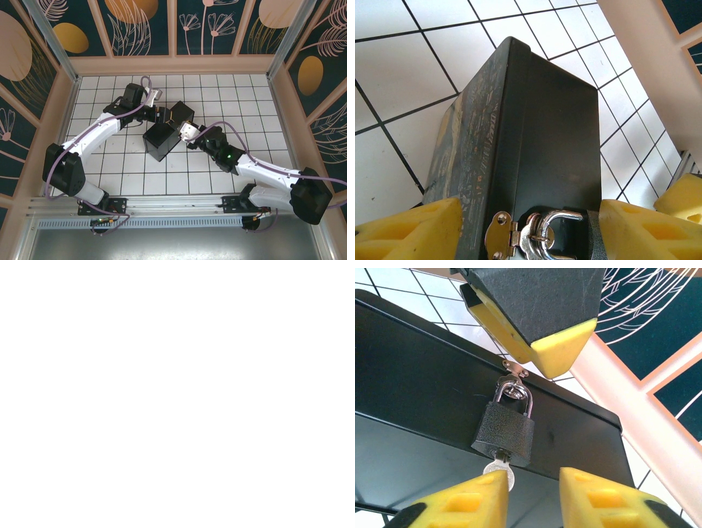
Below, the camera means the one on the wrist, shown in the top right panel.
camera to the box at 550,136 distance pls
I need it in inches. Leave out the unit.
5.2
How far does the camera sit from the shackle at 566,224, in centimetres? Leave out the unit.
12.1
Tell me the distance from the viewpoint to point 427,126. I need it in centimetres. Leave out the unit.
26.4
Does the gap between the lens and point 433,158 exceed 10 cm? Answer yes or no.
yes
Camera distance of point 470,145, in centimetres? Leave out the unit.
14.4
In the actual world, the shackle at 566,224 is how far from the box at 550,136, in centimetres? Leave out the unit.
5.2
